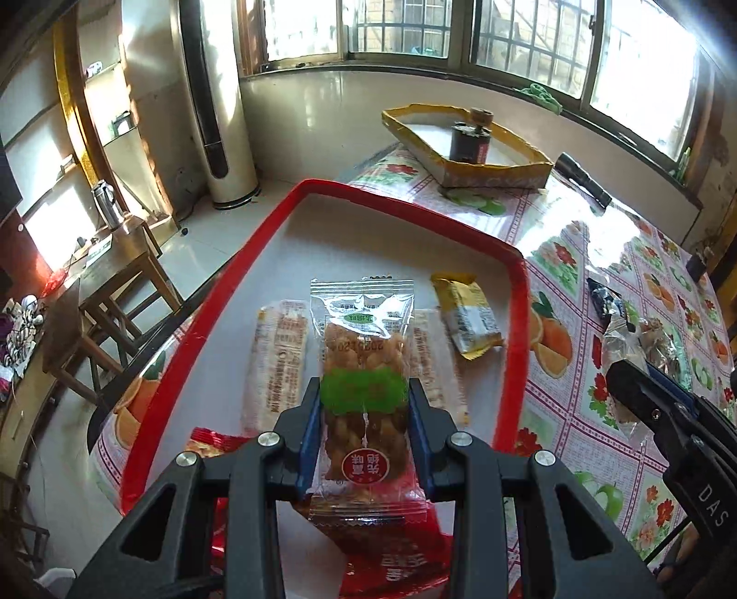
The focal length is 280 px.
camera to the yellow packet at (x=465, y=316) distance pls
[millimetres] 176 millimetres
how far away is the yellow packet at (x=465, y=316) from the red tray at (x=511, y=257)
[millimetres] 82 millimetres
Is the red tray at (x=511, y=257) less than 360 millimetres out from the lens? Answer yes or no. yes
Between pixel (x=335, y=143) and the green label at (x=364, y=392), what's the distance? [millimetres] 1689 millimetres
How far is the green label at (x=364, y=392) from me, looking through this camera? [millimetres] 104 millimetres
